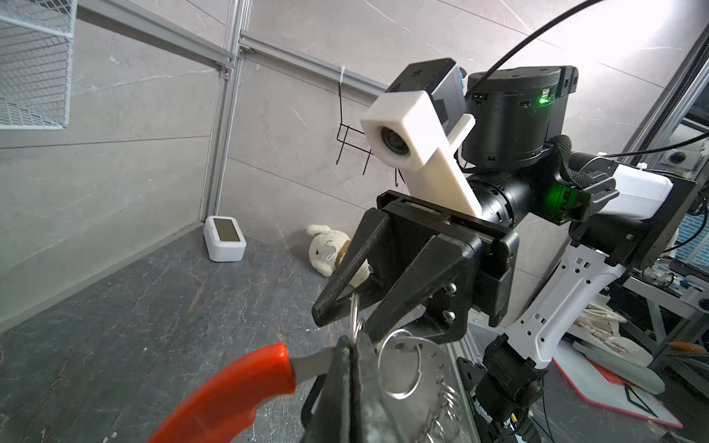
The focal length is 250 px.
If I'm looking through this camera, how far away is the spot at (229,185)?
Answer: 75.4 centimeters
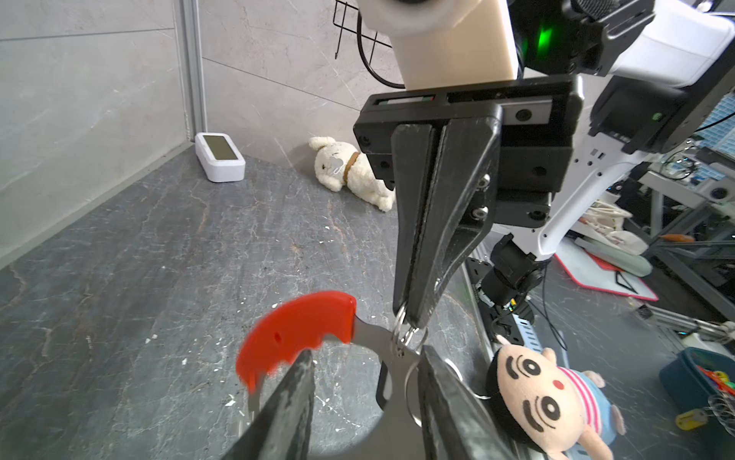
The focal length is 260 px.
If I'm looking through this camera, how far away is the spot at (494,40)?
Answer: 9.7 centimeters
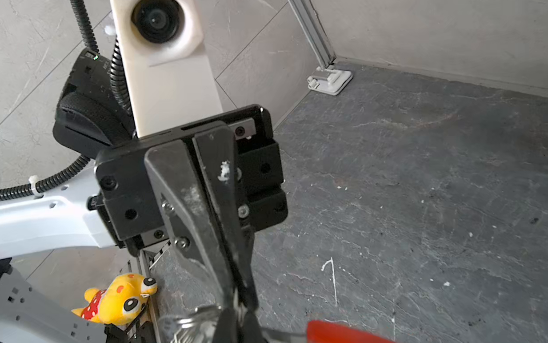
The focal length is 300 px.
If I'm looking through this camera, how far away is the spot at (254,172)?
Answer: 17.6 centimeters
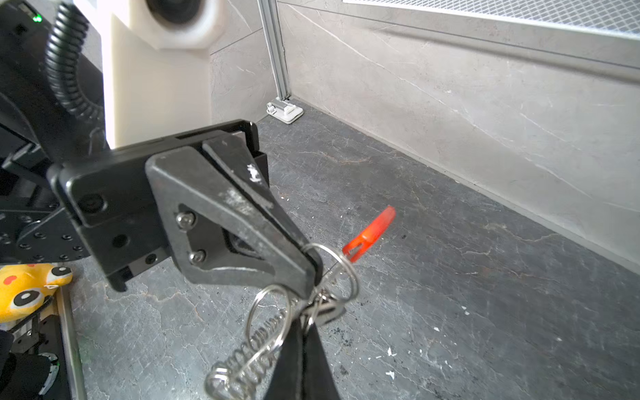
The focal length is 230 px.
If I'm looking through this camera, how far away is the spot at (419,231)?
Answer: 43.8 centimeters
